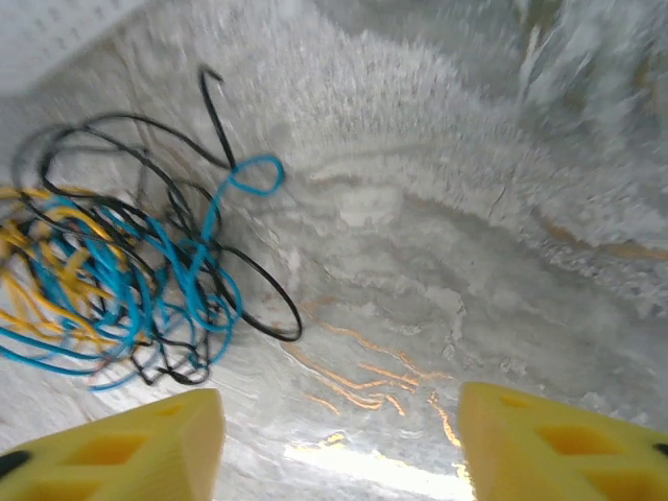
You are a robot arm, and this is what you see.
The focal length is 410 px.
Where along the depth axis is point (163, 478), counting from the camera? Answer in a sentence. The camera is 0.065 metres from point (163, 478).
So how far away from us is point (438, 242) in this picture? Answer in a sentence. Point (438, 242) sits about 0.138 metres away.
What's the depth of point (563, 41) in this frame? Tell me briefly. Maybe 0.123 metres.
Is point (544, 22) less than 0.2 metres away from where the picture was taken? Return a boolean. True
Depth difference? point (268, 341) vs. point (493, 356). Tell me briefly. 0.037 metres behind.
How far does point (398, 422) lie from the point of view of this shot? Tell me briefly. Looks like 0.142 metres.
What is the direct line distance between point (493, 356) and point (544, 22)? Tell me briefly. Approximately 0.106 metres.
